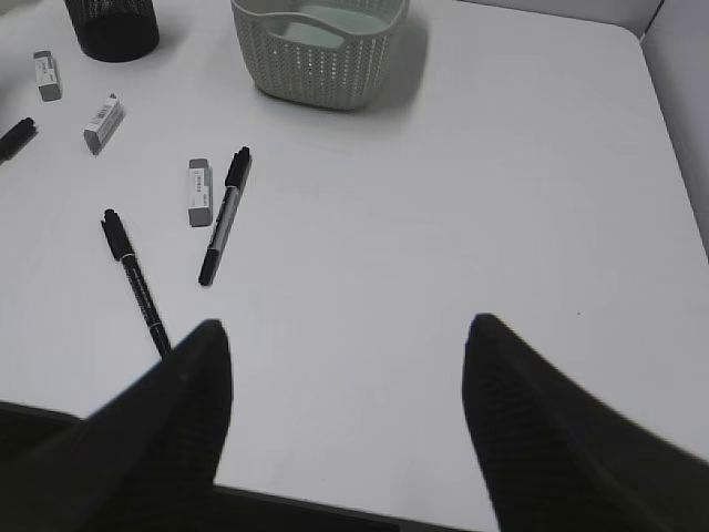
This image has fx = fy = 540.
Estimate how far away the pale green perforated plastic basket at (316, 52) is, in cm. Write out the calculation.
Actual size ≈ 13.2 cm
Edges: (243, 54), (391, 54)
Size in pixels = 391 - 243 = 148 px
Depth = focal length * actual size / size in pixels = 540 * 13.2 / 148 = 48.2 cm
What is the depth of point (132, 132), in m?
0.48
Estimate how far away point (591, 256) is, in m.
0.43
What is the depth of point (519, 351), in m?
0.10
